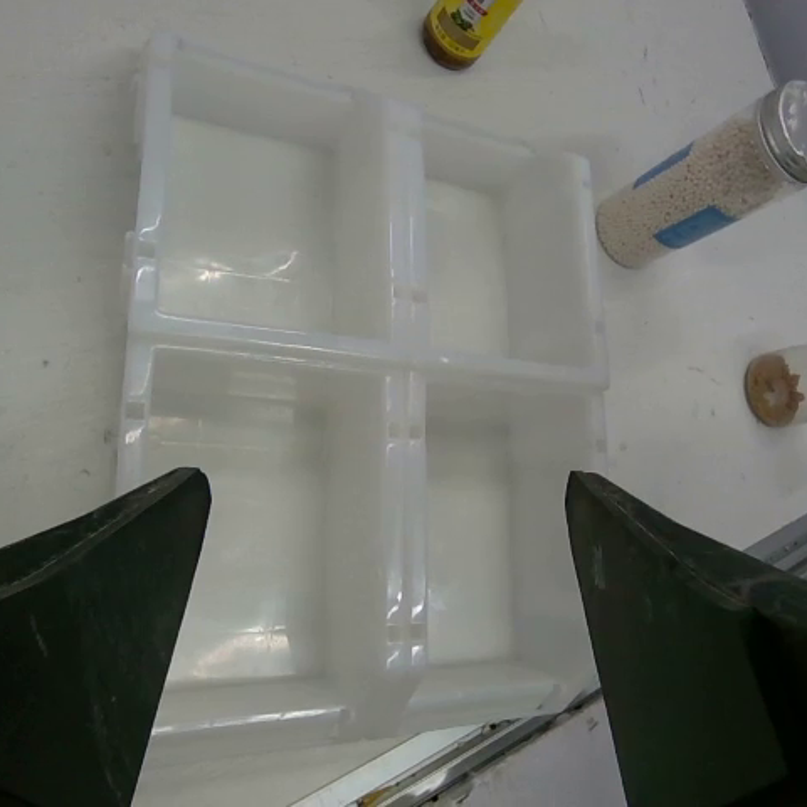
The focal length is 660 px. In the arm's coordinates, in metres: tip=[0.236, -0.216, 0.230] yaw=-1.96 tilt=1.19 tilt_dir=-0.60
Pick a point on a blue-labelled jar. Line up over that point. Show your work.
Blue-labelled jar: at (780, 143)
Spot straight below the gripper: (203, 534)
Gap right in the picture ≈ 0.262 m
Gap up in the picture ≈ 0.212 m
Picture right, in the arm's axes = (cos(yaw), sin(yaw)) = (cos(-1.96), sin(-1.96)) = (-0.379, -0.925)
Picture up, in the arm's axes = (-sin(yaw), cos(yaw)) = (0.925, -0.379)
Move = gap right × picture right + gap up × picture up = 0.262 × (-0.379, -0.925) + 0.212 × (0.925, -0.379) = (0.097, -0.323) m
Target = tip + move = (0.236, -0.216) + (0.097, -0.323) = (0.333, -0.539) m
Distance to move = √(0.097² + (-0.323)²) = 0.337 m
Lined up before the move (within 0.02 m)? 0.337 ≥ 0.02, so no
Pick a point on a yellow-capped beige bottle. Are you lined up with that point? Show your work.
Yellow-capped beige bottle: at (459, 26)
Spot straight below the gripper: (203, 534)
Gap right in the picture ≈ 0.123 m
Gap up in the picture ≈ 0.320 m
Picture right, in the arm's axes = (cos(yaw), sin(yaw)) = (cos(-1.96), sin(-1.96)) = (-0.379, -0.925)
Picture up, in the arm's axes = (-sin(yaw), cos(yaw)) = (0.925, -0.379)
Move = gap right × picture right + gap up × picture up = 0.123 × (-0.379, -0.925) + 0.320 × (0.925, -0.379) = (0.249, -0.235) m
Target = tip + move = (0.236, -0.216) + (0.249, -0.235) = (0.485, -0.451) m
Distance to move = √(0.249² + (-0.235)²) = 0.342 m
Lined up (within 0.02 m)? 0.342 ≥ 0.02, so no
